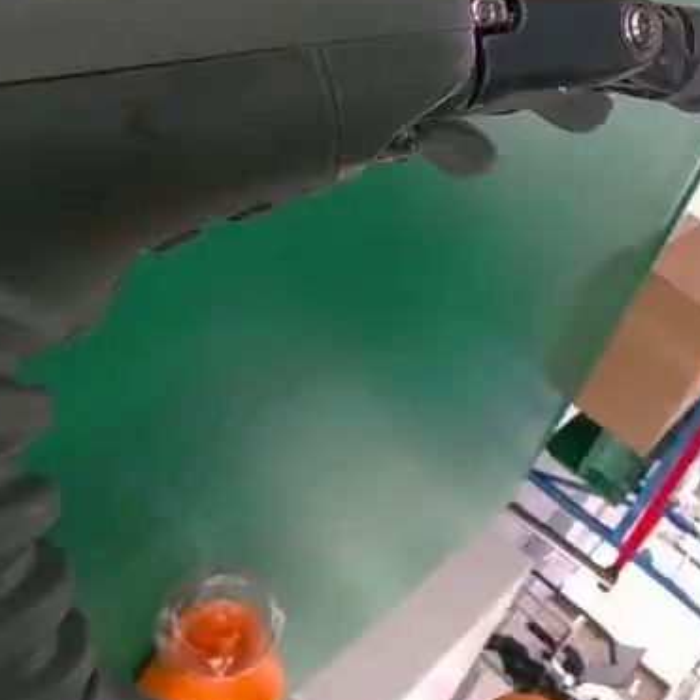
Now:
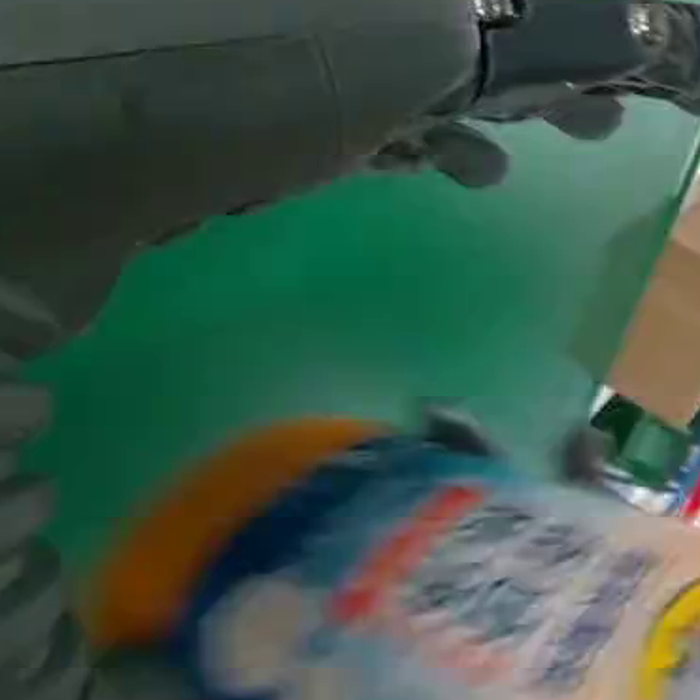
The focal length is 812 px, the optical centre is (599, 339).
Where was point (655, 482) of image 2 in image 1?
[612, 493]
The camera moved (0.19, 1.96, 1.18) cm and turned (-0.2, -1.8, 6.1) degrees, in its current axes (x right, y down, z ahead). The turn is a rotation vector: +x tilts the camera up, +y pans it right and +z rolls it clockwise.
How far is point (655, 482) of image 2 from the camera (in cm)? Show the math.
Match in image 1: (612, 493)
Lens distortion: small
Without the rotation = (612, 493) rotated by (0.2, 1.8, -6.1) degrees = (654, 487)
Shift in y = 487 - 482 = 5 px, too small to triangulate
Estimated depth ~ 253.3 cm
